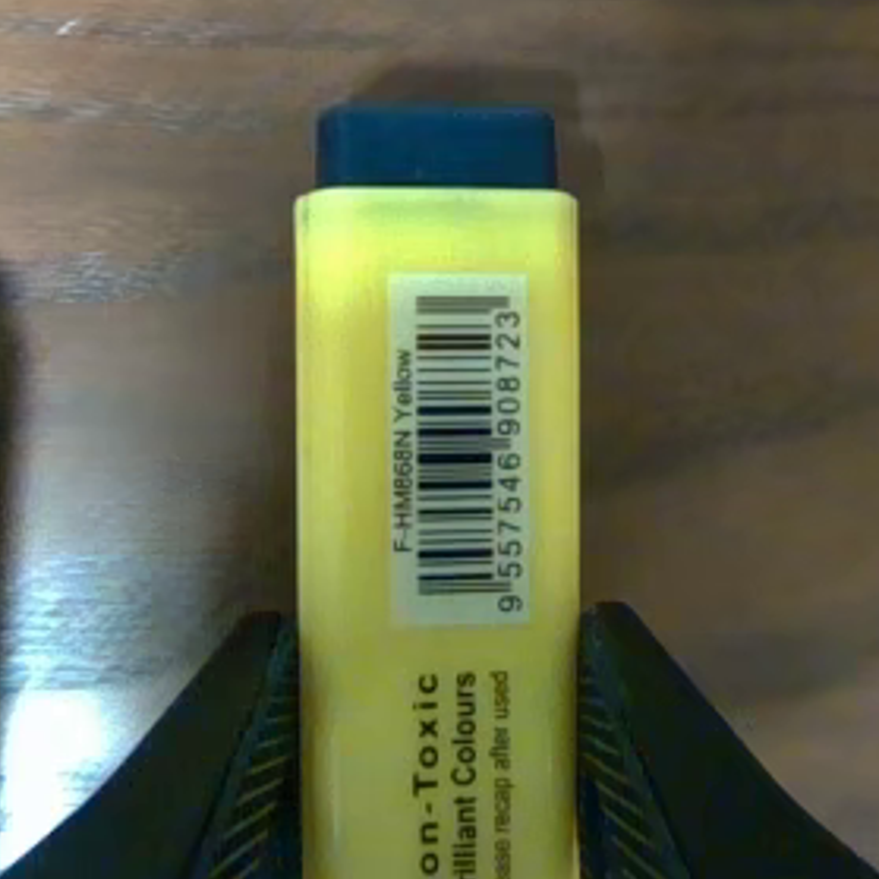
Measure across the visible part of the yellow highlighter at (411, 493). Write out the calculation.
True span ≈ 2.3 cm
Opposite edges: (300, 493), (578, 493)
Span in pixels = 578 - 300 = 278 px
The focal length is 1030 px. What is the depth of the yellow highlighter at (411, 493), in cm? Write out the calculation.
Distance = focal length · true span / span in pixels = 1030 · 2.3 / 278 = 8.5 cm
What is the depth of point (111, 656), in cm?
10.1
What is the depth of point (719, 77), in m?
0.107
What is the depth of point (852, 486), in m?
0.108
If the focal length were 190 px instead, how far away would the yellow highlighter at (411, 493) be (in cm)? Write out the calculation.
Distance = focal length · true span / span in pixels = 190 · 2.3 / 278 = 1.6 cm
